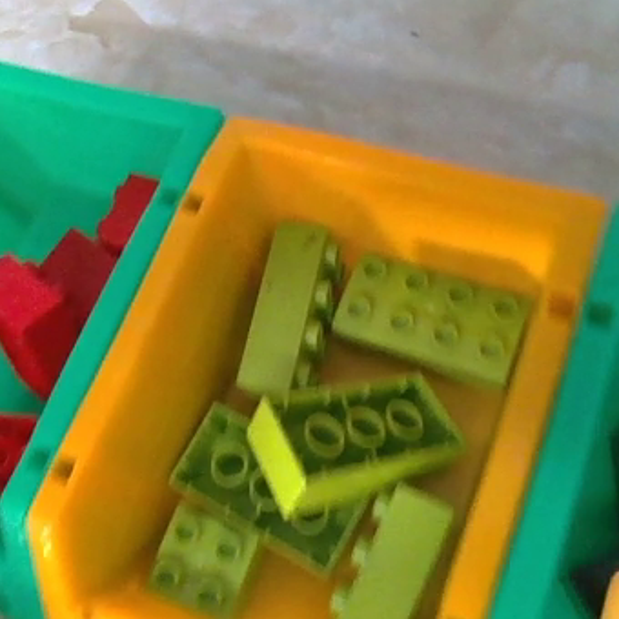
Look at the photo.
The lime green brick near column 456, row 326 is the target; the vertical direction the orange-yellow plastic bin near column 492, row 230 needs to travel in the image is down.
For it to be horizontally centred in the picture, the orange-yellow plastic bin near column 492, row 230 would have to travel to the left.
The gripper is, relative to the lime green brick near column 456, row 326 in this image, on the left.
